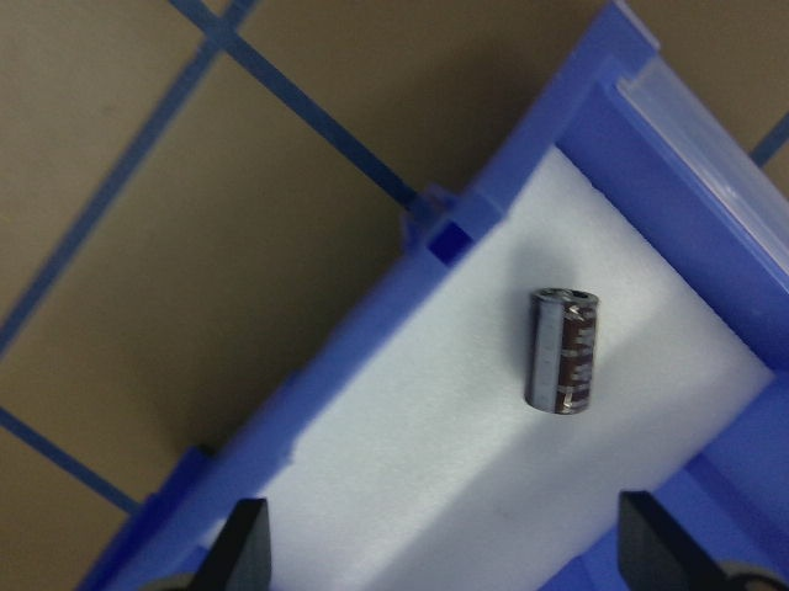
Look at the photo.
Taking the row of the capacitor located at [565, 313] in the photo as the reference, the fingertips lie below it.
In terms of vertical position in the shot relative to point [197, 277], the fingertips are further down.
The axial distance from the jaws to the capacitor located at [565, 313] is 4.6 inches.
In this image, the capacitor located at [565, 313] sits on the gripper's right.
